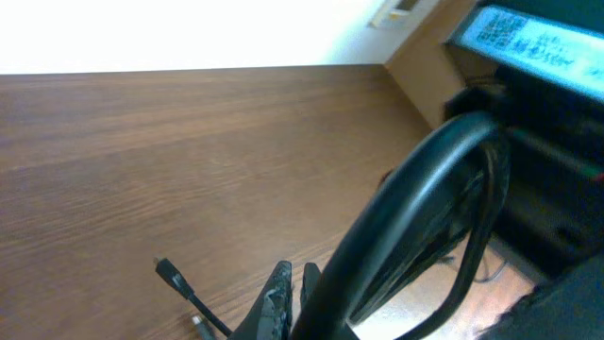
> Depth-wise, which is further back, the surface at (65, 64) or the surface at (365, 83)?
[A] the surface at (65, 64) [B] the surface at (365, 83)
[B]
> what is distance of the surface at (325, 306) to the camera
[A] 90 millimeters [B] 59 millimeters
[B]
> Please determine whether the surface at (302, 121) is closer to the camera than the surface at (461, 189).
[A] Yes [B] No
[B]
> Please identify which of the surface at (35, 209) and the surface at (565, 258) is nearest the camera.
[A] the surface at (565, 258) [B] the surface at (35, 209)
[A]
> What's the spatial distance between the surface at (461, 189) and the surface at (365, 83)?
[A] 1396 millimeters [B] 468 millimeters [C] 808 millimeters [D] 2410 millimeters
[C]
